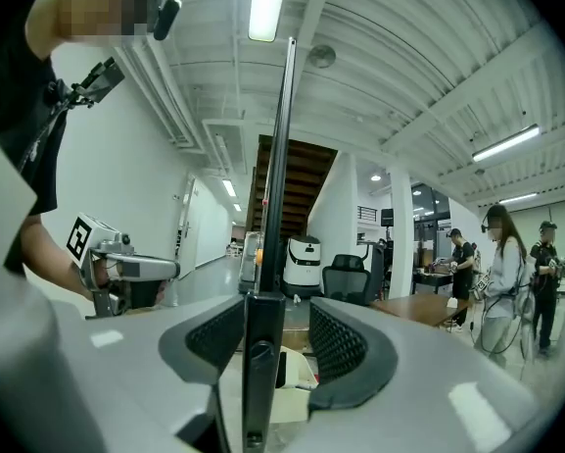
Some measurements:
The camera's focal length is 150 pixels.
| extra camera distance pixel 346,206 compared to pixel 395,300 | 2.3 ft |
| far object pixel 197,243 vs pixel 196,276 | pixel 197,243 |
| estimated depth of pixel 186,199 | 8.4 ft |
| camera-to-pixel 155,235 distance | 5.9 ft |
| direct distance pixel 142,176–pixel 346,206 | 9.0 ft |
